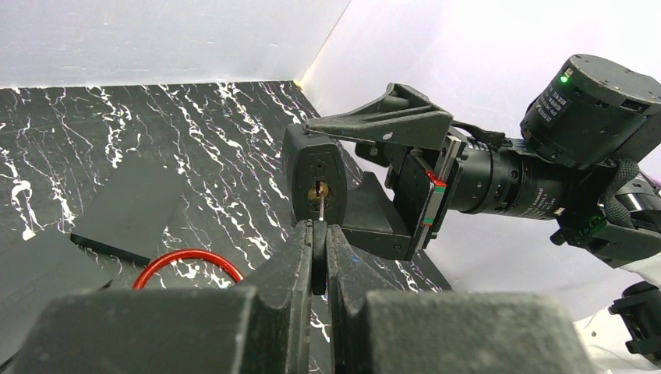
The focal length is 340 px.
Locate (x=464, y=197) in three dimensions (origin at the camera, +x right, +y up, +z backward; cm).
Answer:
(9.9, -0.5, -23.7)

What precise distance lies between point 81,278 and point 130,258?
64mm

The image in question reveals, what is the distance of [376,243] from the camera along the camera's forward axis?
0.712 feet

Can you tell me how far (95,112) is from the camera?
56.4cm

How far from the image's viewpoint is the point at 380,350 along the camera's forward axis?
3.1 cm

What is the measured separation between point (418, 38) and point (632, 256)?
0.644 metres

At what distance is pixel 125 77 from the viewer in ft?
2.052

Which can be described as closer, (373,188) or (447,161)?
(447,161)

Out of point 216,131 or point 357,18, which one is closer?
point 216,131

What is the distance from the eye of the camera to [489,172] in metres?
0.232

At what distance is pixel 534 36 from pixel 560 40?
0.044 meters

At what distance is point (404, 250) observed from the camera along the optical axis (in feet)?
0.735

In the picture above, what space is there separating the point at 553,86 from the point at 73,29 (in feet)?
2.065

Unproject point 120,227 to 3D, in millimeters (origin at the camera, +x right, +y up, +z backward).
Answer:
(-279, -52, -457)

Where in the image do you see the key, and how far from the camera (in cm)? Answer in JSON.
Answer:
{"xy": [321, 209], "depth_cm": 17.6}

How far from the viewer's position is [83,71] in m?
0.564

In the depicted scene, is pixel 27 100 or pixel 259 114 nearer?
pixel 27 100

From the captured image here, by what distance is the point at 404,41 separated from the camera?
779 millimetres
